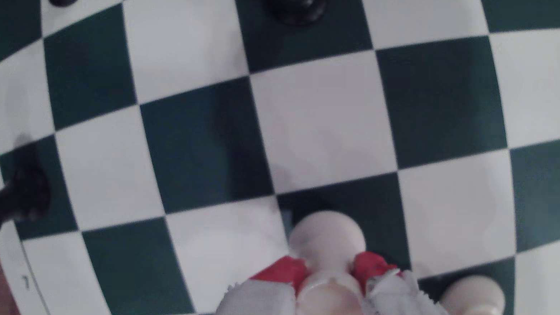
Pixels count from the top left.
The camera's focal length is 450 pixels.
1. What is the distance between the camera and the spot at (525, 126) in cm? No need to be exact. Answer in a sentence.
It's about 12 centimetres away.
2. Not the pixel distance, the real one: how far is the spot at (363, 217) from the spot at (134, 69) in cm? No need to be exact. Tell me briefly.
Best guess: 8 centimetres.
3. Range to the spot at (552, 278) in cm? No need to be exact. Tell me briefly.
Maybe 12 centimetres.
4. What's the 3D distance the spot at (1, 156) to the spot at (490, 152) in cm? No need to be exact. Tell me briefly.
~17 centimetres
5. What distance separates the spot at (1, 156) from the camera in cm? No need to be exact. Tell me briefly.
Roughly 14 centimetres.
